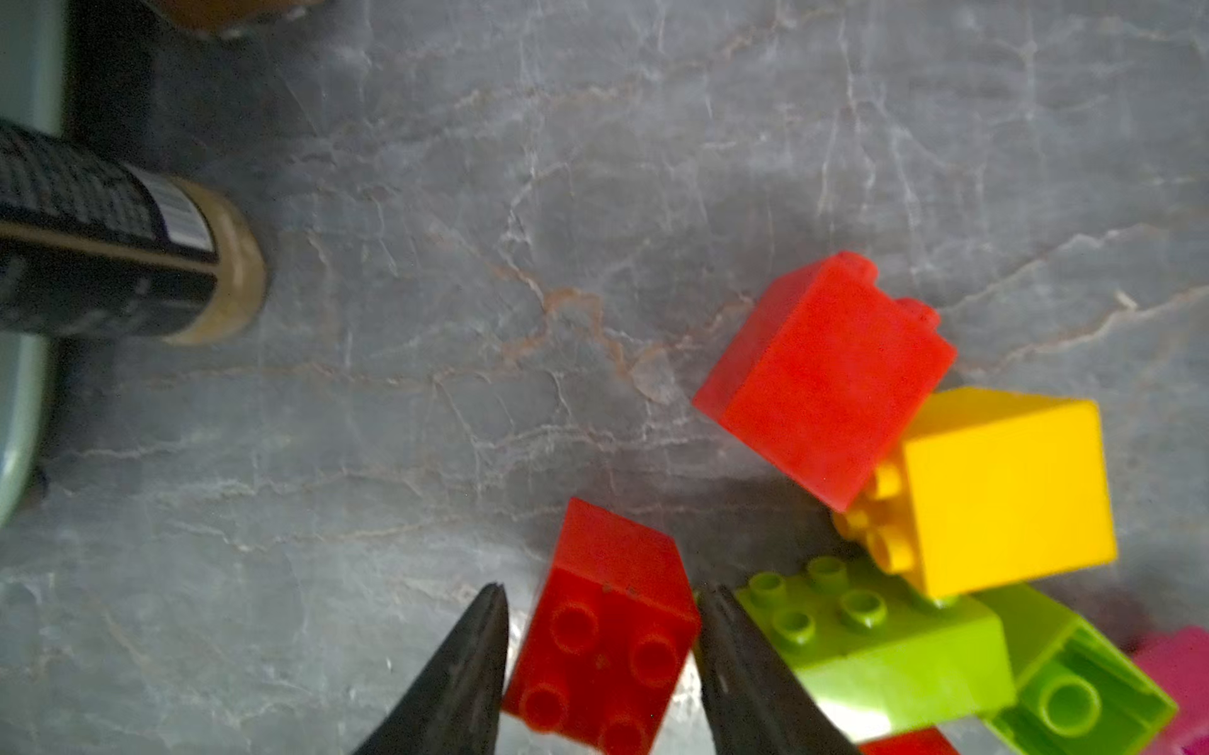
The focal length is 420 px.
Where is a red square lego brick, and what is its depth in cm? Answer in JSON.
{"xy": [837, 357], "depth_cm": 8.4}
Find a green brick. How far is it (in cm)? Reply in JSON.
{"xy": [896, 659], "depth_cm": 8.8}
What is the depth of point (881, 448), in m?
0.085
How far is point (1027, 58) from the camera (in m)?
0.108
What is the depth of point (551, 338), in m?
0.117
